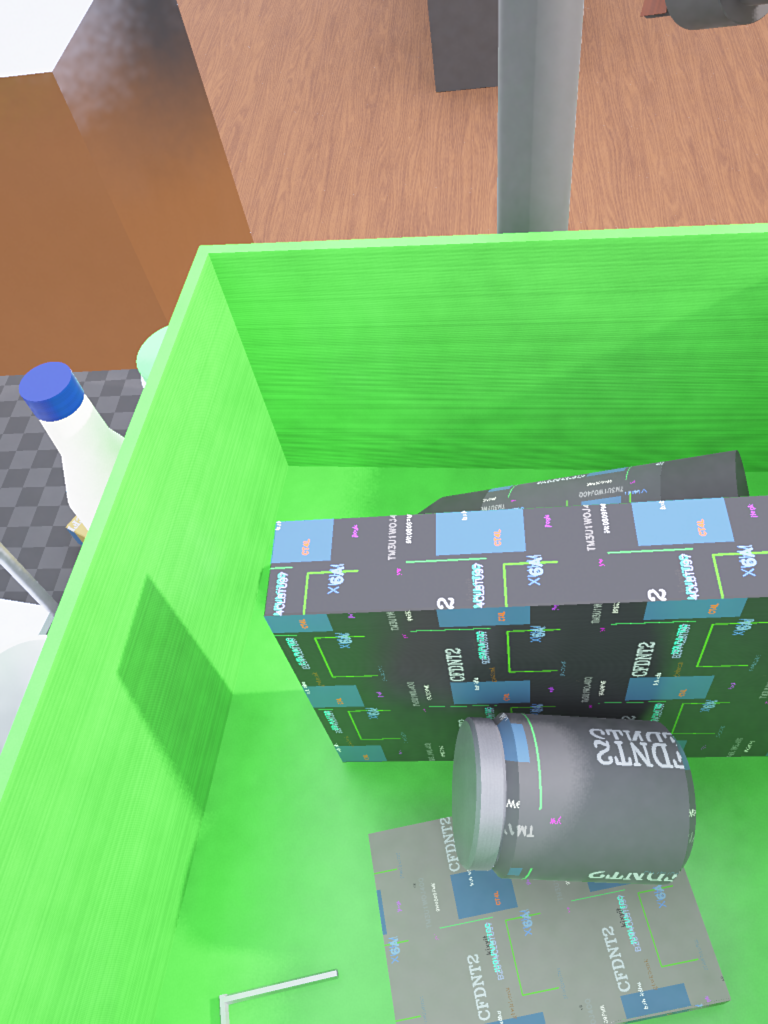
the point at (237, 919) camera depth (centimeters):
50.3
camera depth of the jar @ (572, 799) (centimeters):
40.6
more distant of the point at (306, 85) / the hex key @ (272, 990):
point at (306, 85)
